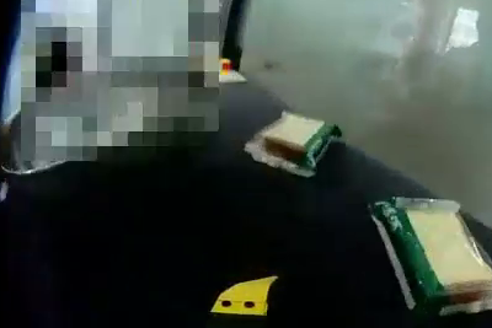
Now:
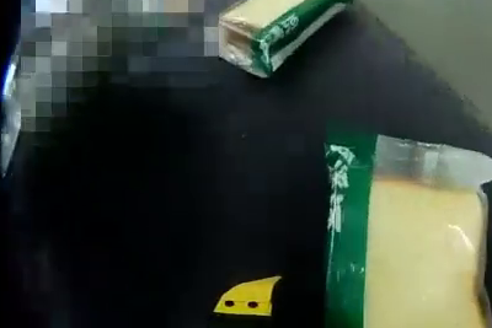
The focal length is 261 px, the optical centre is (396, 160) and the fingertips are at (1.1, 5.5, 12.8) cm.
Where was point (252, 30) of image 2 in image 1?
[295, 145]
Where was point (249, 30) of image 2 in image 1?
[292, 145]
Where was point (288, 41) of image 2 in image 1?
[317, 154]
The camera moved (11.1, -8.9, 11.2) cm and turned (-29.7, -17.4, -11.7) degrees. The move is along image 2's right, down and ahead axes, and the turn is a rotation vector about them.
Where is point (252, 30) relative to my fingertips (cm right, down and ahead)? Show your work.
In image 1: (295, 145)
Lens distortion: too large to triangulate
Depth: about 17.9 cm
Right of the camera: about -12.4 cm
Down from the camera: about -11.2 cm
Offset = (right, down, depth) - fingertips = (-12.4, -11.2, 17.9) - (1.1, 5.5, 12.8) = (-13.5, -16.7, 5.1) cm
Would the fingertips close on that exact spot? no
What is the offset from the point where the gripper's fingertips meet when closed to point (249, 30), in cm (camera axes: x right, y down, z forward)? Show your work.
In image 1: (292, 145)
Lens distortion: too large to triangulate
Depth: about 17.9 cm
Right of the camera: about -12.9 cm
Down from the camera: about -11.3 cm
Offset = (right, down, depth) - fingertips = (-12.9, -11.3, 17.9) - (1.1, 5.5, 12.8) = (-14.0, -16.8, 5.1) cm
Would the fingertips close on that exact spot? no
